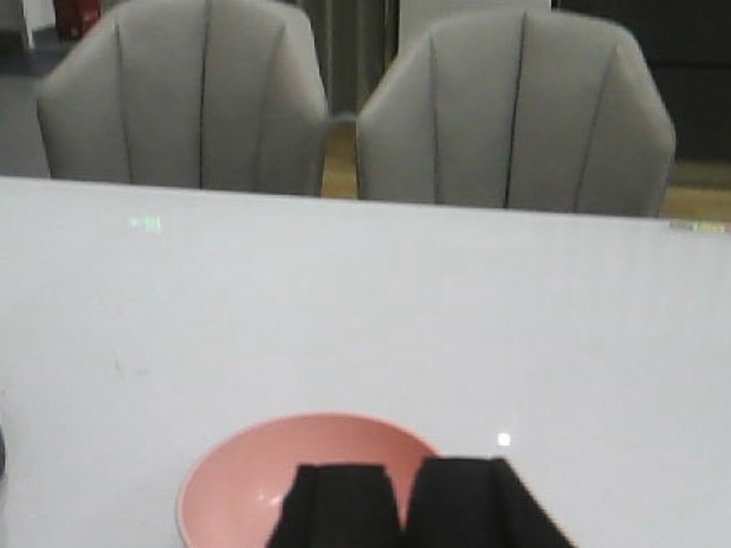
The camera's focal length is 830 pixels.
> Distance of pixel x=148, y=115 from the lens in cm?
140.1 centimetres
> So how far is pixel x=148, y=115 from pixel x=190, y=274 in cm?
72.6 centimetres
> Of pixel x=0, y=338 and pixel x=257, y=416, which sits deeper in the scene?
Pixel x=0, y=338
